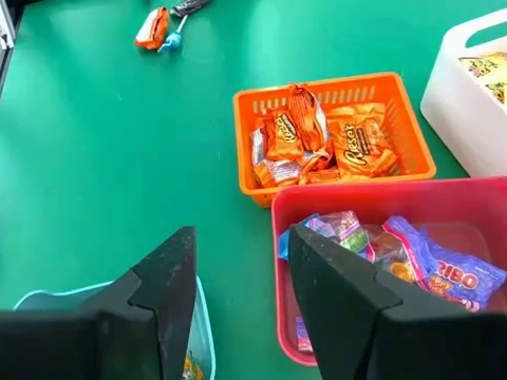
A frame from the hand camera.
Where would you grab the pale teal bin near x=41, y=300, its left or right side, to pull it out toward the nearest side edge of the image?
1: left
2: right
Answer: 1: left
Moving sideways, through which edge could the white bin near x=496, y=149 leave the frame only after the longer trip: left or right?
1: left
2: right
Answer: 1: left
